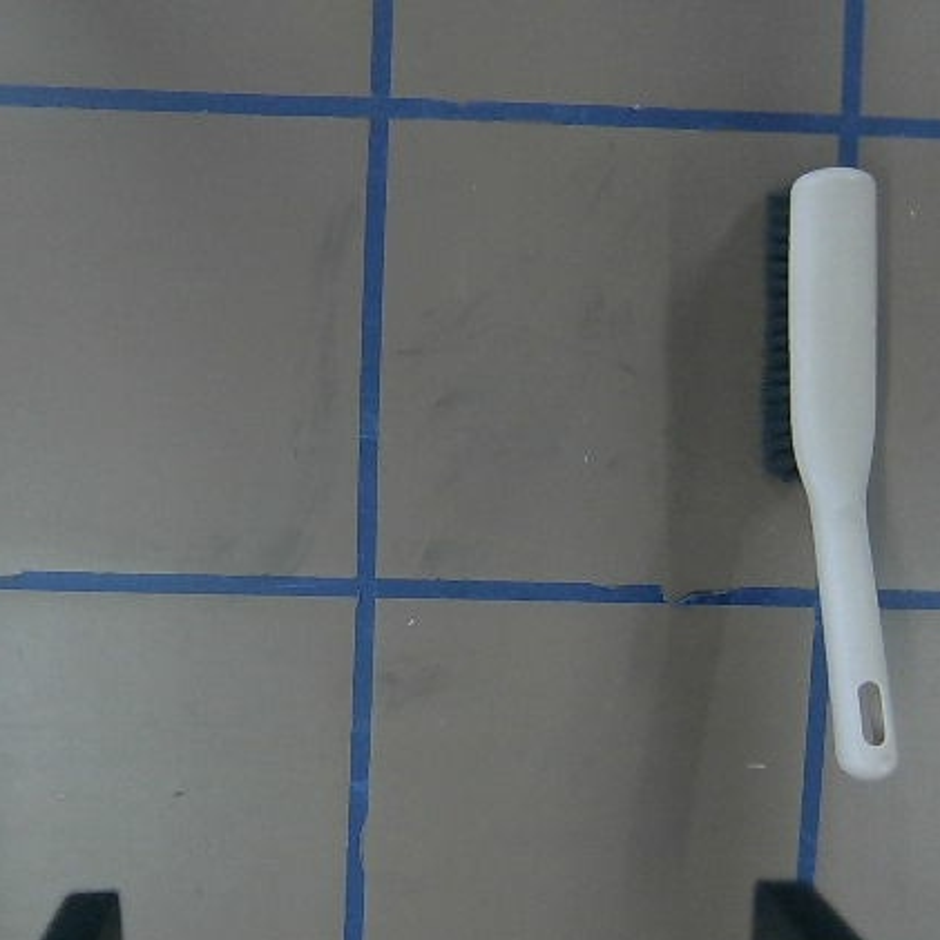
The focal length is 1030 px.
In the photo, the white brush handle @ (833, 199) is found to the right of the gripper.
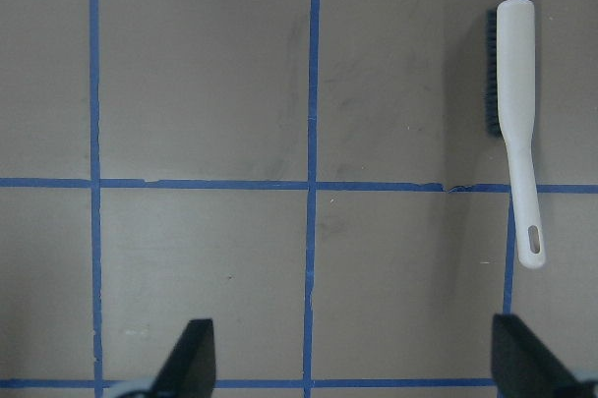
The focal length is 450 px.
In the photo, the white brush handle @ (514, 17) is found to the right of the gripper.
